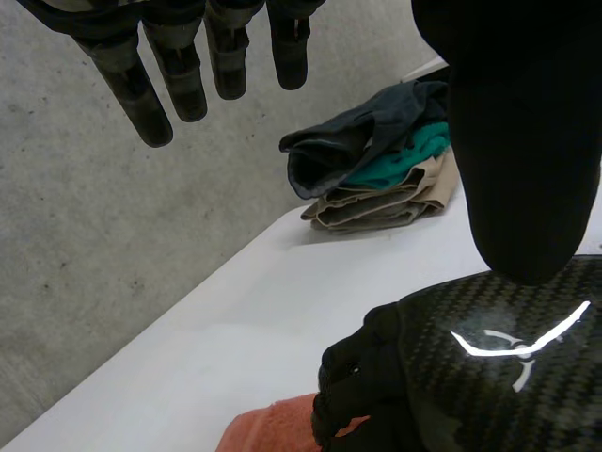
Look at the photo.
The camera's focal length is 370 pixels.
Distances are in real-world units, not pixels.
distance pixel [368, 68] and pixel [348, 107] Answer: 26.6 centimetres
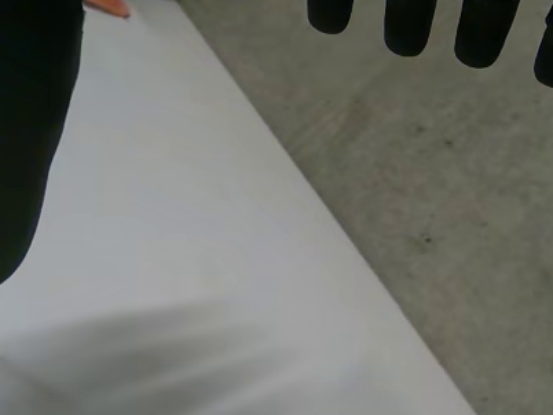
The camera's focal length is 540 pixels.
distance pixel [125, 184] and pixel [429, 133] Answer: 41.0 centimetres
